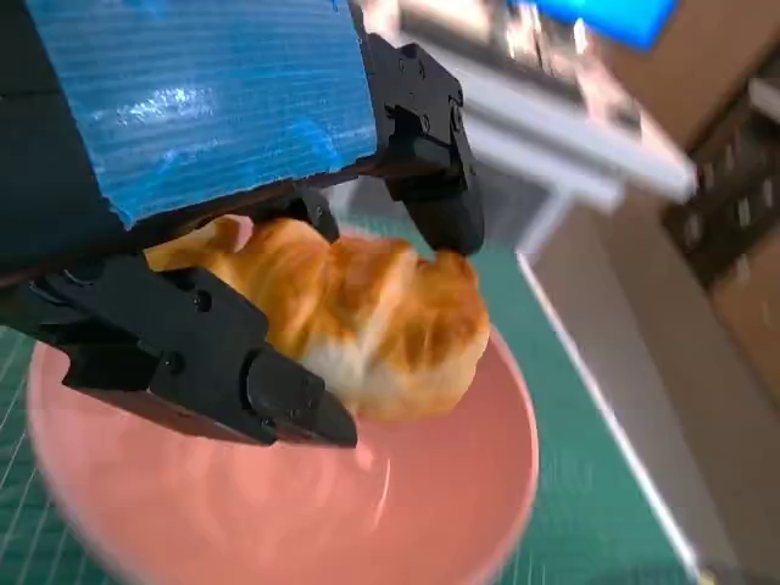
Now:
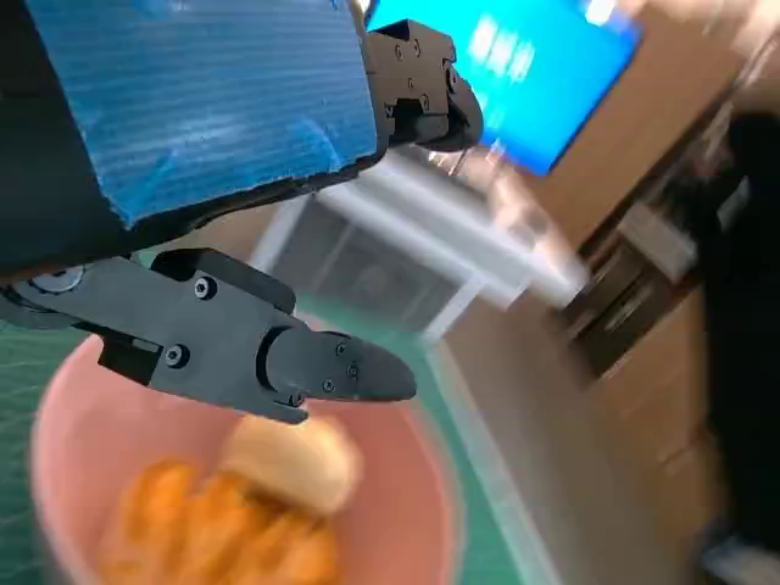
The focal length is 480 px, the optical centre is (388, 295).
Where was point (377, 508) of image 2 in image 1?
[450, 428]
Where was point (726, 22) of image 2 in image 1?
out of view
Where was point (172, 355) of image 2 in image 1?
on the gripper
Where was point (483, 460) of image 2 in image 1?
[587, 371]
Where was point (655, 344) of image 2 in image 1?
out of view
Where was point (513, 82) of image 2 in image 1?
out of view
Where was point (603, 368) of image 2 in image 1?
[735, 266]
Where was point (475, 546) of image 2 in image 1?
[582, 463]
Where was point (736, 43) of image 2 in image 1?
out of view
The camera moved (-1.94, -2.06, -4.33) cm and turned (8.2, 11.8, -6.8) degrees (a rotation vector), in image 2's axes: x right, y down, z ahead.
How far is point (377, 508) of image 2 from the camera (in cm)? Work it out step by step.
Match in image 1: (450, 428)
Lens distortion: small
Without the rotation = (450, 428) rotated by (-8.2, -11.8, 6.8) degrees = (330, 506)
Parallax in x = 330 - 377 = -47 px
Pixels from centre = 330 - 388 = -58 px
Depth = (focal length * move right - pixels from centre * move ahead) / parallax = (480 * (-1.94) - (-58) * (-4.33)) / (-47) = (-931.2 - 251.14) / (-47) = -1182.34 / (-47) = 25.2 cm
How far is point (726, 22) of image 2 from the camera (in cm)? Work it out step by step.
Match in image 1: out of view, so can't triangulate
Depth by eye: about 324.3 cm
